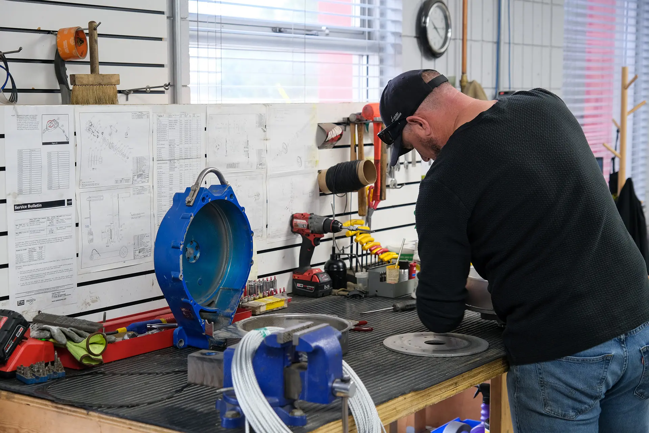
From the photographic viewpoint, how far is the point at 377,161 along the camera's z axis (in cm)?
297

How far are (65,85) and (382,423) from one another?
1.33 metres

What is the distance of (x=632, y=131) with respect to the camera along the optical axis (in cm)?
545

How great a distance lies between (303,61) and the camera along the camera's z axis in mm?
3096

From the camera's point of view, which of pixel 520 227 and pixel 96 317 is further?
pixel 96 317

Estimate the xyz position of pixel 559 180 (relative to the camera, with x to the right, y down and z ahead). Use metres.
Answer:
(0.54, -0.08, 1.64)

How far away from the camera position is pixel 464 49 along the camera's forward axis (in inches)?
147

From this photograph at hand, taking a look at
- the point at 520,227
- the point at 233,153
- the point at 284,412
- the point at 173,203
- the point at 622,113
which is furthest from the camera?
the point at 622,113

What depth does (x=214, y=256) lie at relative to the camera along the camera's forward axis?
216 cm

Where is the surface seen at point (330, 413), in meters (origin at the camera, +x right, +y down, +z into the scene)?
(0.01, 0.40, 1.44)

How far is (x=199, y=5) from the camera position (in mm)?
2627

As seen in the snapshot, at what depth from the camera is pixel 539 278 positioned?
64.6 inches

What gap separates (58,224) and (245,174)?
72 centimetres

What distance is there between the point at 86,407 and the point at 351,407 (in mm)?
571

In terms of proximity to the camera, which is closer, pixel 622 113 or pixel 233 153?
pixel 233 153

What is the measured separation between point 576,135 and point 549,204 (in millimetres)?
234

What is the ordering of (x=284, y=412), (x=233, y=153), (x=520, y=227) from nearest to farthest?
1. (x=284, y=412)
2. (x=520, y=227)
3. (x=233, y=153)

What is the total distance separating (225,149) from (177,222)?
623mm

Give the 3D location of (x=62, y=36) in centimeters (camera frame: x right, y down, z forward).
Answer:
(-75, -51, 205)

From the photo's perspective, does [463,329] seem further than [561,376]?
Yes

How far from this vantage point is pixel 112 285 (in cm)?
220

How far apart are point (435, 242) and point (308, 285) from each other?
982 millimetres

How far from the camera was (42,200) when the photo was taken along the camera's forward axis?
79.1 inches
